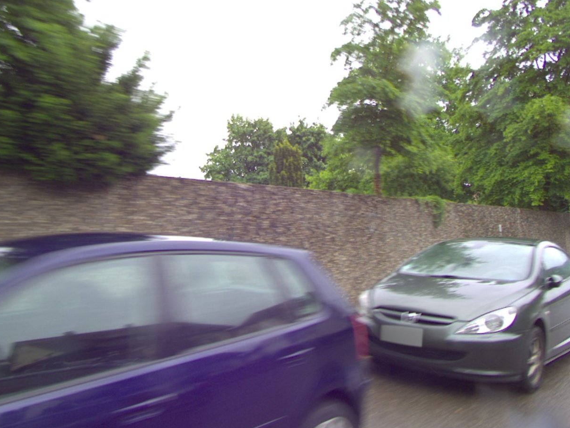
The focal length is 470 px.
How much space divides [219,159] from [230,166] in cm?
135

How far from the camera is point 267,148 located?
1831 inches

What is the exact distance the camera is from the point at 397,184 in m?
15.2

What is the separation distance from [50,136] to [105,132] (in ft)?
1.95

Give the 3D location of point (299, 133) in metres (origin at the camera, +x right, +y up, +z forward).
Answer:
(1.36, 8.08, 49.72)

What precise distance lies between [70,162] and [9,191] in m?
0.75

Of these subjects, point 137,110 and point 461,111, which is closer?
point 137,110

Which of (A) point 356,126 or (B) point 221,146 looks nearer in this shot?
(A) point 356,126

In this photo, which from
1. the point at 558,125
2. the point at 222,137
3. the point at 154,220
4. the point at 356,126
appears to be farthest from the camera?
the point at 222,137

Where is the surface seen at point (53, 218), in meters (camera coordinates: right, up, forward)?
(-2.78, -0.05, 5.38)

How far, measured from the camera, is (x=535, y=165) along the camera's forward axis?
17283 millimetres

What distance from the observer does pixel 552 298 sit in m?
5.06

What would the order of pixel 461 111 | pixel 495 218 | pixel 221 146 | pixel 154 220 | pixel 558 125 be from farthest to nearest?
pixel 221 146 → pixel 461 111 → pixel 558 125 → pixel 495 218 → pixel 154 220

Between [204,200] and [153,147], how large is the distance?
49.4 inches

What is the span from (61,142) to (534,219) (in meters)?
17.0

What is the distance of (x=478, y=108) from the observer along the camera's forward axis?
19.8 meters

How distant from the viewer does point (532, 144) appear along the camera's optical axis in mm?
18347

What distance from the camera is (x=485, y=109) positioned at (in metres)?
20.0

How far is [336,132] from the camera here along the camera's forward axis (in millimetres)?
10481

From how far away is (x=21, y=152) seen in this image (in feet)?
16.2

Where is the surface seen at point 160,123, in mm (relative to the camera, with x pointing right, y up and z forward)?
(-1666, 1153, 6118)

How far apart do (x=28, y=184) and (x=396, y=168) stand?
10.8 m

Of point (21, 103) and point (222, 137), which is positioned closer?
point (21, 103)
